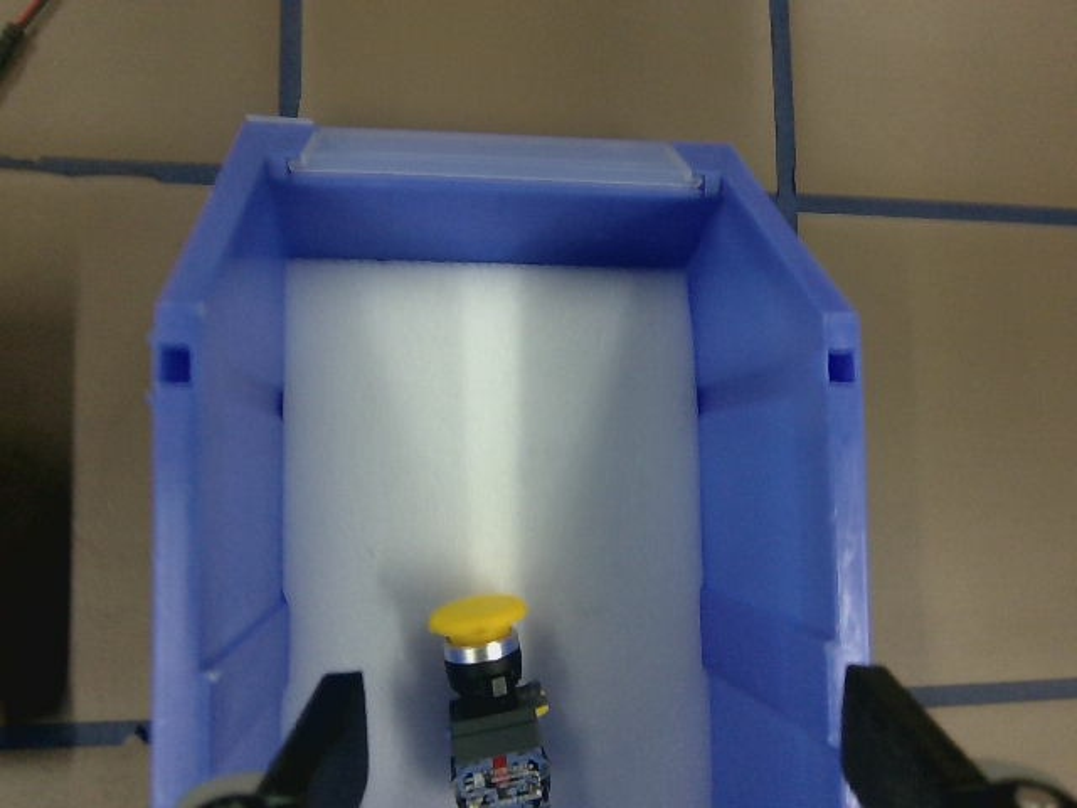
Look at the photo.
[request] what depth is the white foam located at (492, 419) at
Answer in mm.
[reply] ~327 millimetres
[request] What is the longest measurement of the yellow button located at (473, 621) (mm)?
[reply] ~34 millimetres
